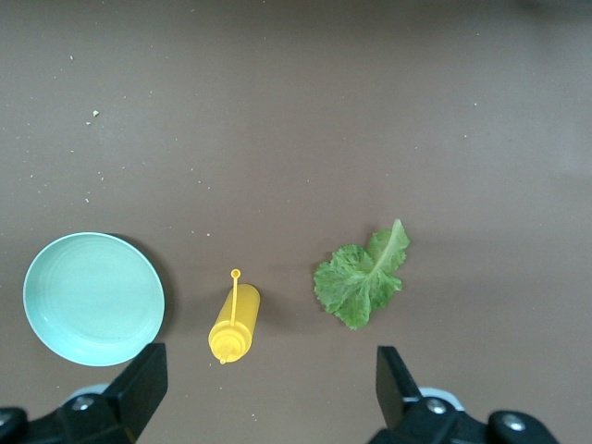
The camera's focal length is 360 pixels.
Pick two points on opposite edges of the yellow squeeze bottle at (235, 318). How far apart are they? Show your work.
Actual size ≈ 4.4 cm
Edge pixels: (220, 313), (254, 325)
Apparent size = √((254 − 220)² + (325 − 313)²) = 36 px
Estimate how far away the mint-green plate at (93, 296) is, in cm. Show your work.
Actual size ≈ 19.3 cm
Edge pixels: (46, 345), (139, 252)
Apparent size = √((139 − 46)² + (345 − 252)²) = 132 px
Depth = focal length × actual size / apparent size = 360 × 19.3 / 132 = 52.6 cm
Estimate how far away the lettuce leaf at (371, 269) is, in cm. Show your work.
Actual size ≈ 15.8 cm
Edge pixels: (325, 309), (407, 239)
Apparent size = √((407 − 325)² + (309 − 239)²) = 108 px
Depth = focal length × actual size / apparent size = 360 × 15.8 / 108 = 52.7 cm
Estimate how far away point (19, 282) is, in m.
0.524
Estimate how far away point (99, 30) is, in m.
0.479
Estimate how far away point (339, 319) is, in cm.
54.4
